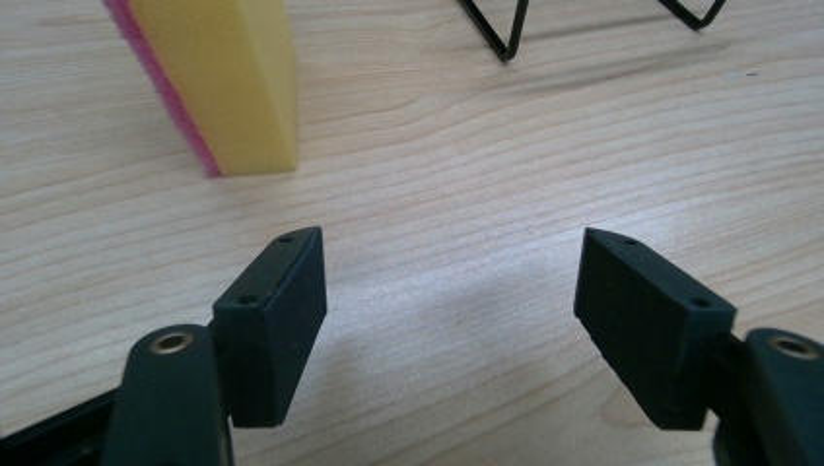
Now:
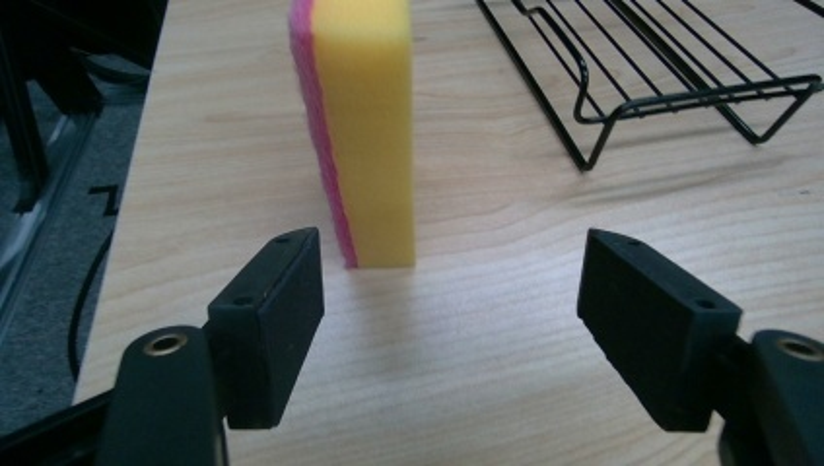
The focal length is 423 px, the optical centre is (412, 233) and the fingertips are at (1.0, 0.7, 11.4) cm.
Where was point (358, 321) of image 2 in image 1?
[222, 235]
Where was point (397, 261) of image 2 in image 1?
[273, 168]
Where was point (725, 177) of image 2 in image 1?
[667, 63]
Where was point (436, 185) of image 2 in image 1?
[329, 83]
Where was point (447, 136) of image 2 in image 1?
[346, 33]
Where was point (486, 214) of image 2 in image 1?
[389, 110]
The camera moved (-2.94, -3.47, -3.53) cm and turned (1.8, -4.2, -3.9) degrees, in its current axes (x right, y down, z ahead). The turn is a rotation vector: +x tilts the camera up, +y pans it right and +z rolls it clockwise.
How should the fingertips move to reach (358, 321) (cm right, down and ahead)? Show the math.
Match in image 1: (222, 235)
Lens distortion: small
Without the rotation = (222, 235) rotated by (-1.8, 4.2, 3.9) degrees = (258, 237)
Parallax in x = 258 - 358 = -100 px
Pixels from centre = 258 - 412 = -154 px
Depth = (focal length · move right - pixels from centre · move ahead) / parallax = (423 · (-2.94) - (-154) · (-3.53)) / (-100) = (-1243.62 - 543.62) / (-100) = -1787.24 / (-100) = 17.9 cm
Right of the camera = (x - centre x) · depth / focal length = (358 - 412) · 17.9 / 423 = -2.3 cm
Down from the camera = (y - centre y) · depth / focal length = (321 - 233) · 17.9 / 423 = 3.7 cm
From the fingertips = (right, down, depth) - fingertips = (-2.3, 3.7, 17.9) - (1.0, 0.7, 11.4) = (-3.3, 3.0, 6.5) cm
Between the fingers? no
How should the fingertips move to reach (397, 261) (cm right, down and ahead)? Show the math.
Match in image 1: (273, 168)
Lens distortion: small
Without the rotation = (273, 168) rotated by (-1.8, 4.2, 3.9) degrees = (311, 175)
Parallax in x = 311 - 397 = -86 px
Pixels from centre = 311 - 412 = -101 px
Depth = (focal length · move right - pixels from centre · move ahead) / parallax = (423 · (-2.94) - (-101) · (-3.53)) / (-86) = (-1243.62 - 356.53) / (-86) = -1600.15 / (-86) = 18.6 cm
Right of the camera = (x - centre x) · depth / focal length = (397 - 412) · 18.6 / 423 = -0.7 cm
Down from the camera = (y - centre y) · depth / focal length = (261 - 233) · 18.6 / 423 = 1.2 cm
From the fingertips = (right, down, depth) - fingertips = (-0.7, 1.2, 18.6) - (1.0, 0.7, 11.4) = (-1.7, 0.5, 7.2) cm
Between the fingers? no
